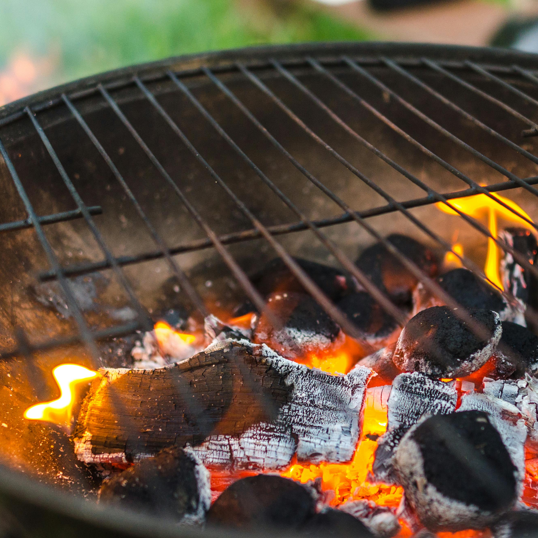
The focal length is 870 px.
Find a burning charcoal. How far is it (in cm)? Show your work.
Location: (212, 418)
Edges: (79, 415), (360, 408)
Span in pixels = √((360 - 79)² + (415 - 408)²) = 281 px
Actual span ≈ 15.1 cm
Depth = focal length · actual span / span in pixels = 870 · 15.1 / 281 = 46.8 cm
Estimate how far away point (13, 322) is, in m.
0.512
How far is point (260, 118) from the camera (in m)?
0.605
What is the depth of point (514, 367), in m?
0.528
